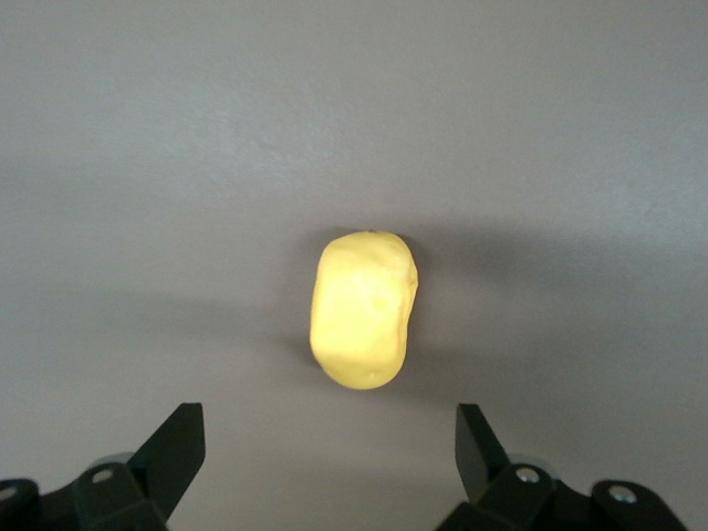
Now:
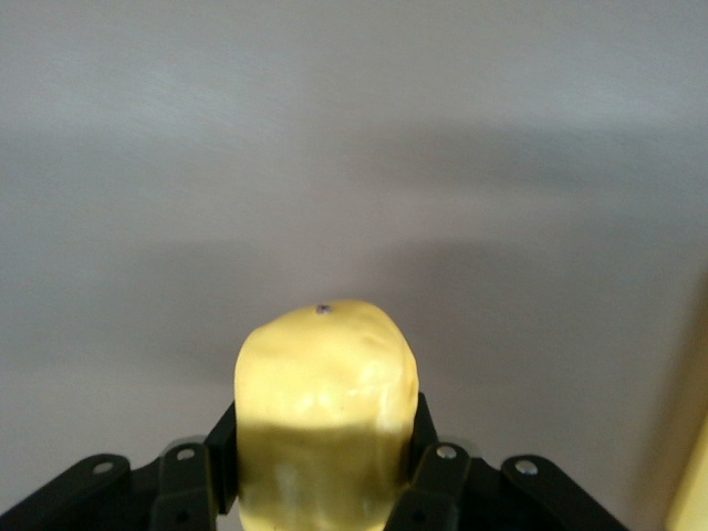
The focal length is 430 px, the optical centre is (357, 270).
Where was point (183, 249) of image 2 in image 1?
[527, 250]
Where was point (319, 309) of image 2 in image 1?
moved
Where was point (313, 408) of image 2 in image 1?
moved
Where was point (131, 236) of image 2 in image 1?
[478, 229]
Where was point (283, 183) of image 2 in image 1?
[649, 200]
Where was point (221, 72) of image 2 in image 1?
[621, 89]
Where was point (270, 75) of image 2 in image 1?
[668, 98]
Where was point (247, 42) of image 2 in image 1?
[655, 65]
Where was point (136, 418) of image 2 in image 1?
[414, 420]
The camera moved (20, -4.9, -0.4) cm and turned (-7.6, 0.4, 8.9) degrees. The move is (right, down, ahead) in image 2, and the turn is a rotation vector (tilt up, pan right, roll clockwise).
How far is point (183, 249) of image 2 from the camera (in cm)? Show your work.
Match in image 1: (527, 250)
Lens distortion: small
Without the rotation = (527, 250) rotated by (7.6, -0.4, -8.9) degrees = (517, 166)
Disparity in x = 517 - 183 = 334 px
Pixels from centre = 517 - 357 = 160 px
Depth = (focal length * move right - pixels from centre * move ahead) / disparity = (430 * 20 - 160 * (-0.4)) / 334 = (8600 - (-64)) / 334 = 8664 / 334 = 25.9 cm
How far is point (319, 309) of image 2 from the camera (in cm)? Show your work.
Match in image 1: it moved, so can't triangulate
Depth ~ 13.8 cm
